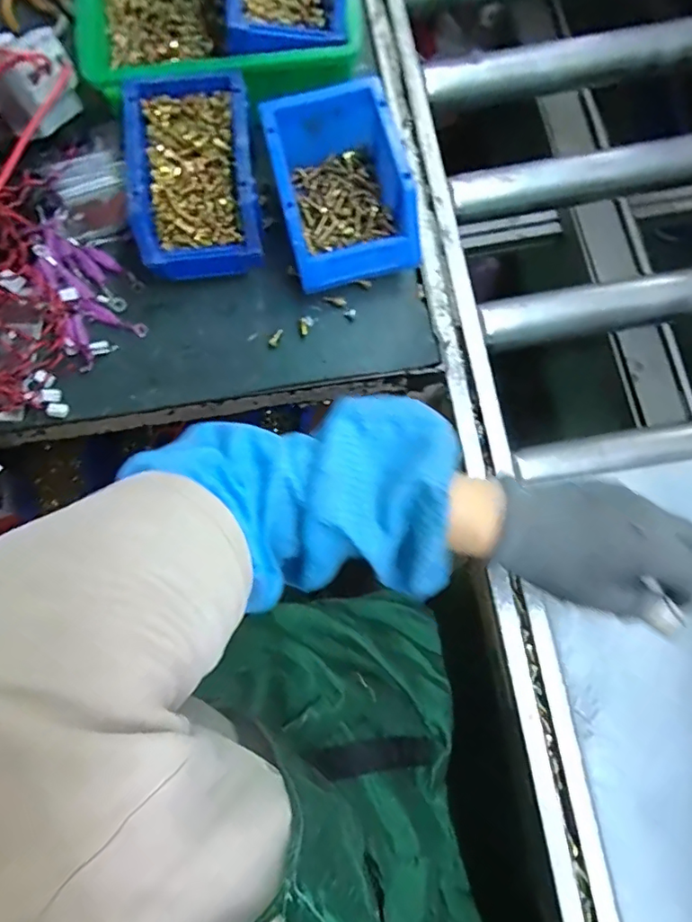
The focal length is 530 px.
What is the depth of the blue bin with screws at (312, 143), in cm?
48.0
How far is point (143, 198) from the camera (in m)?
0.449
